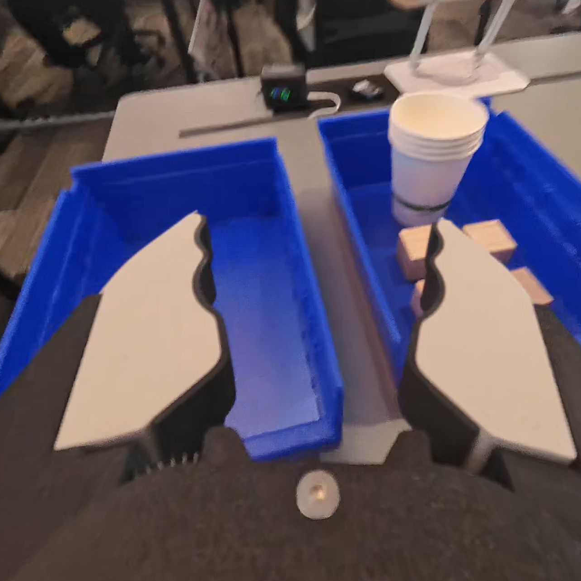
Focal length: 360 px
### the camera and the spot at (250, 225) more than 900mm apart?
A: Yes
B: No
B

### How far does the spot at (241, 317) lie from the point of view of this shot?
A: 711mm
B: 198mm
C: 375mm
C

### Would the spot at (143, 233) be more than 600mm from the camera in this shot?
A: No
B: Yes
A

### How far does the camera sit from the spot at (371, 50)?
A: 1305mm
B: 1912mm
A

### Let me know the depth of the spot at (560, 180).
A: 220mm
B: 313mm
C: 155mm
B

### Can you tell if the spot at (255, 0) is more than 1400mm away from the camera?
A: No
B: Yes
B

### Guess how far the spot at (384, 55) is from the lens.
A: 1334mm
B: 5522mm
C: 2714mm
A

